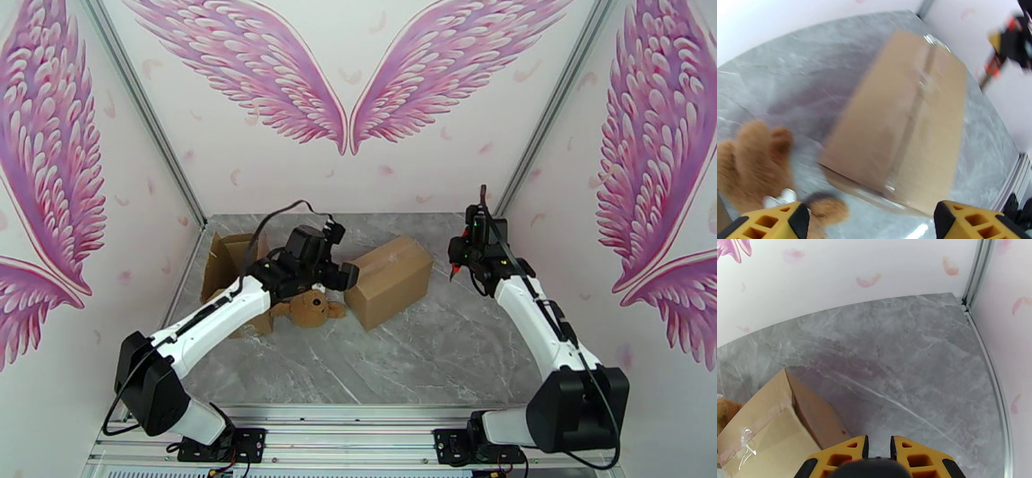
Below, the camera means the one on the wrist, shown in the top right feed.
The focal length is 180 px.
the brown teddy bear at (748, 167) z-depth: 0.159 m
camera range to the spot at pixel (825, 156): 0.158 m
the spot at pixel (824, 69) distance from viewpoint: 0.388 m
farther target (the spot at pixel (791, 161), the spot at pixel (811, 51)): the spot at pixel (811, 51)
